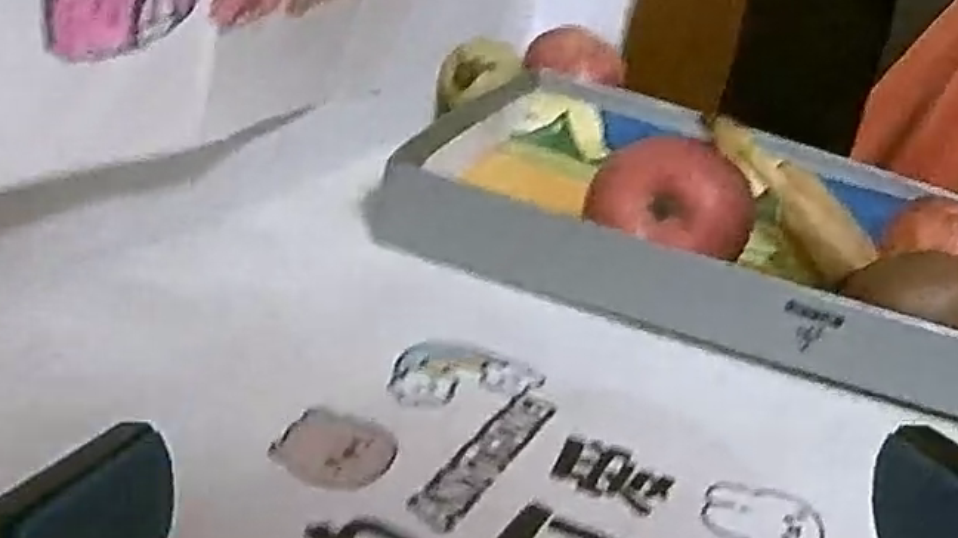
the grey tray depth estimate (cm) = 42.4
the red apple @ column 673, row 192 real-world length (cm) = 6.6
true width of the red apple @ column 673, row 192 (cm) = 4.5
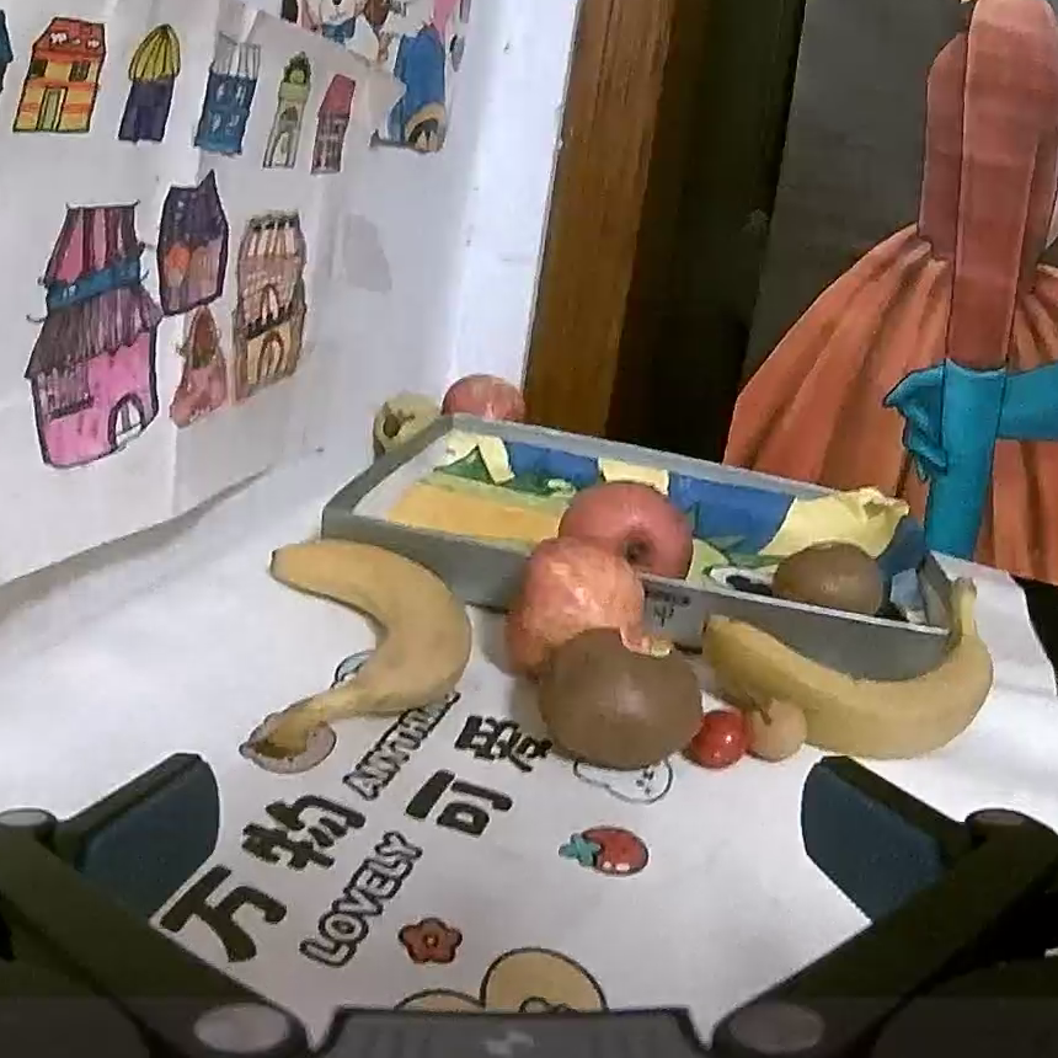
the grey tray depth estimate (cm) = 43.4
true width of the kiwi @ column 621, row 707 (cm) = 4.6
